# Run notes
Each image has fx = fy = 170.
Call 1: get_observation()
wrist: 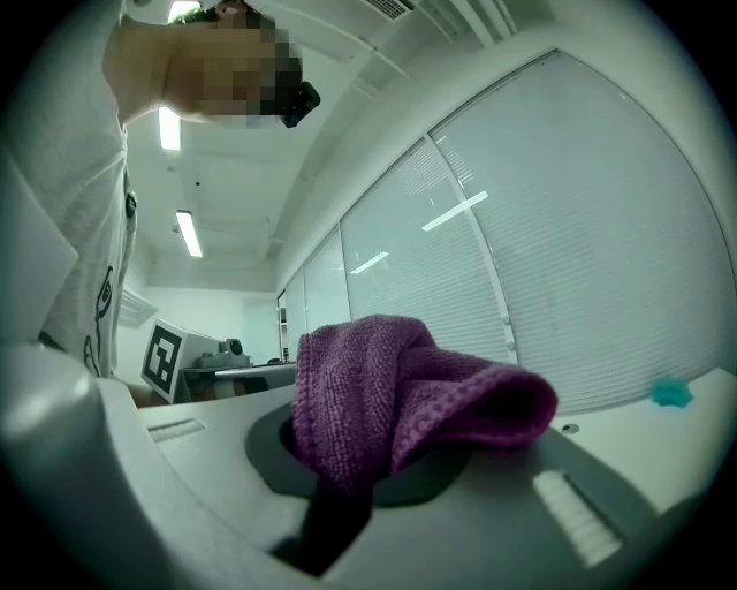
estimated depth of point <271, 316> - 4.00 m
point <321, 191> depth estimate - 2.08 m
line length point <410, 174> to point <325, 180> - 1.46 m
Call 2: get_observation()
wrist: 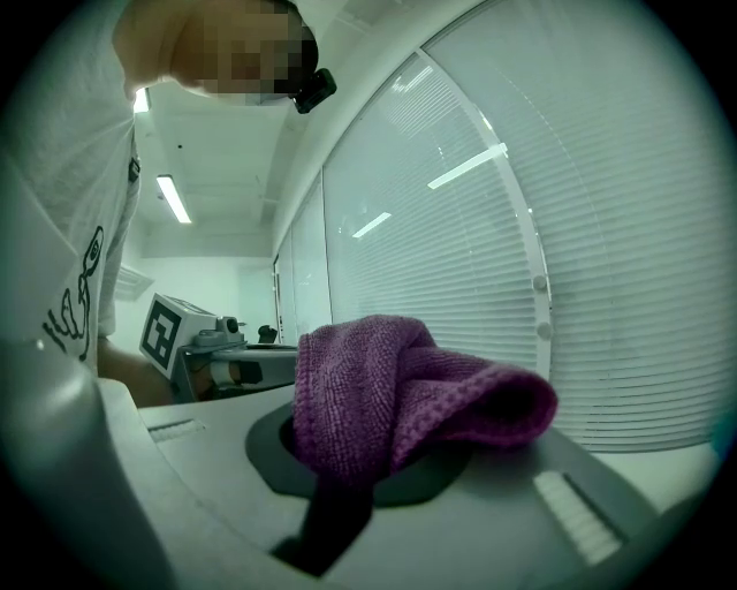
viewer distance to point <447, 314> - 0.54 m
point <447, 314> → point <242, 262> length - 4.60 m
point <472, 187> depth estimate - 0.43 m
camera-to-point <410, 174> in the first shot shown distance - 1.03 m
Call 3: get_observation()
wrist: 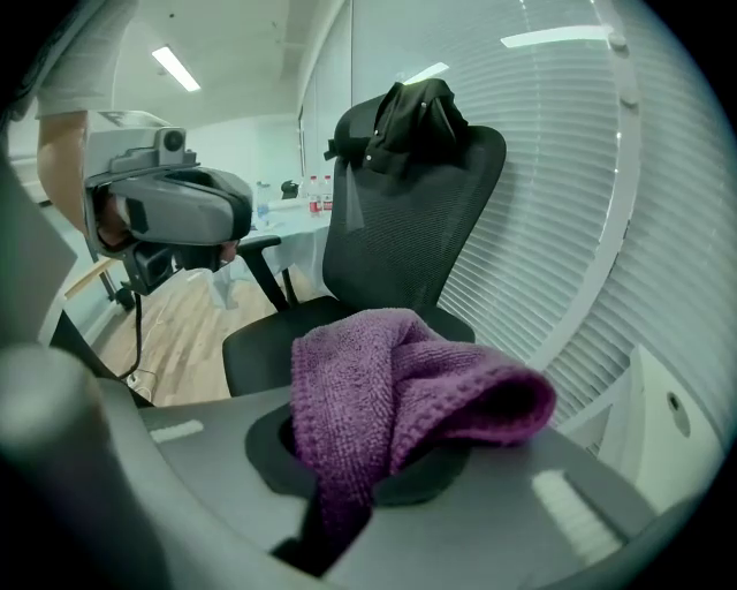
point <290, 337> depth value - 0.51 m
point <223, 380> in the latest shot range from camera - 0.84 m
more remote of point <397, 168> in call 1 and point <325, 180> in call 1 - point <325, 180> in call 1
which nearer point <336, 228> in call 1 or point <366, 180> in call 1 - point <366, 180> in call 1
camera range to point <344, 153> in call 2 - 1.01 m
